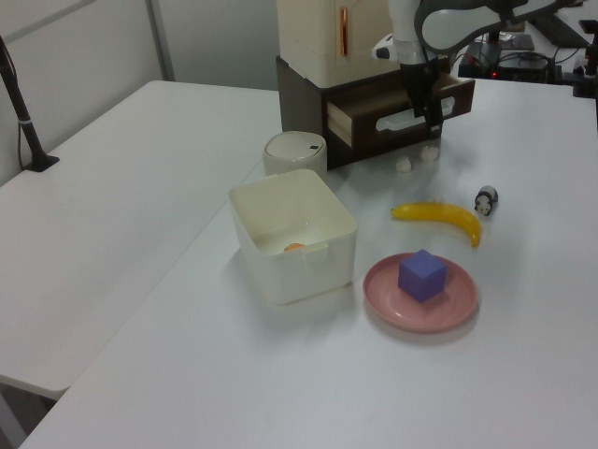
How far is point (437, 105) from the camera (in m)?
1.11
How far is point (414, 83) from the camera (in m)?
1.12
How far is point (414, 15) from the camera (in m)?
1.02
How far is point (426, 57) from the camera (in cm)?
107.4
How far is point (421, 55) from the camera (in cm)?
107.0
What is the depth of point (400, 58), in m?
1.09
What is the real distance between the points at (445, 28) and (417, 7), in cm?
11.7
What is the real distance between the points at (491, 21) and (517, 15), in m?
0.04
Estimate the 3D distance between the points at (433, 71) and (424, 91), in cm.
4.1
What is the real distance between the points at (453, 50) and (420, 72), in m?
0.14
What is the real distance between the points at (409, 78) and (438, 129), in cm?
12.4
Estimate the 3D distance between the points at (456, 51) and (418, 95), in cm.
19.4
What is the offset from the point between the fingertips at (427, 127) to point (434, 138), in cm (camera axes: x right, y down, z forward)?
0.3, 3.1, -4.6
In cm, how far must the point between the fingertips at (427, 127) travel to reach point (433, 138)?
5.6
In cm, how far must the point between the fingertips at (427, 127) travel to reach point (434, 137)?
5.7
